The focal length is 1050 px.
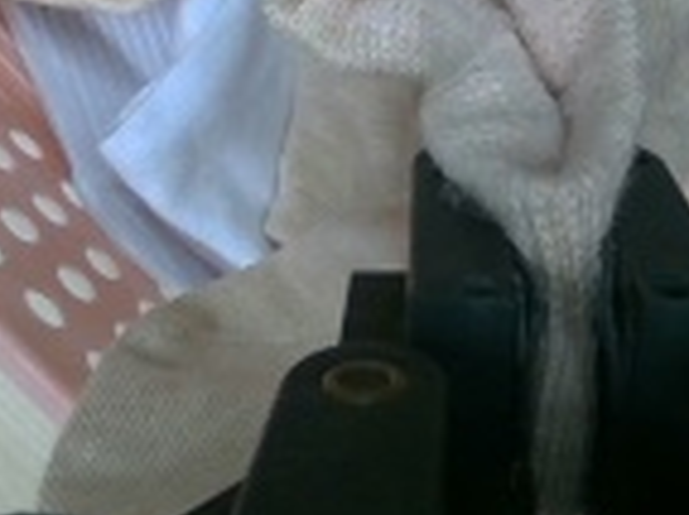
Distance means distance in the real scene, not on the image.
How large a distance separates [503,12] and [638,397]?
41 mm

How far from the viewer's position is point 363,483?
0.207ft

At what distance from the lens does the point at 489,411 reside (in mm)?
80

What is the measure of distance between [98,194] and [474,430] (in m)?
0.16

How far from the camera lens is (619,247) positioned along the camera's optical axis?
83mm

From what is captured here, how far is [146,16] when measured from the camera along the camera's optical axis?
0.718ft

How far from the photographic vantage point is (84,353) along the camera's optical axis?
0.617 feet

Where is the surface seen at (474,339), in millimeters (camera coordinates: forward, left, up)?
(79, -10, -6)

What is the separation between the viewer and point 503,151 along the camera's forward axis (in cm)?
9.0

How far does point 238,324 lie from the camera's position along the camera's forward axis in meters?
0.14

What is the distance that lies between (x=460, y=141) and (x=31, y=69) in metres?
0.17

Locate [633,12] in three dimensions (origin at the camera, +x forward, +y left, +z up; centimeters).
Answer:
(8.9, -2.6, 2.2)

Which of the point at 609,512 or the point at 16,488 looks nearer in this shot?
the point at 609,512

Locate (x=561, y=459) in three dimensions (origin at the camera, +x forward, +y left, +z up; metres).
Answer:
(0.088, -0.018, -0.017)

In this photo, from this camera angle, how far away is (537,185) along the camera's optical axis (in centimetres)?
8.7

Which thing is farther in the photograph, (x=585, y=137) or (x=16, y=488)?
(x=16, y=488)

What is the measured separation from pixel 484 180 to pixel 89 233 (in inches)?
5.77

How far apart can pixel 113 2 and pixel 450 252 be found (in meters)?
0.15

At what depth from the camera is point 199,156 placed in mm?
214

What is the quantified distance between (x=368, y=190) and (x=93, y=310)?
0.08 metres
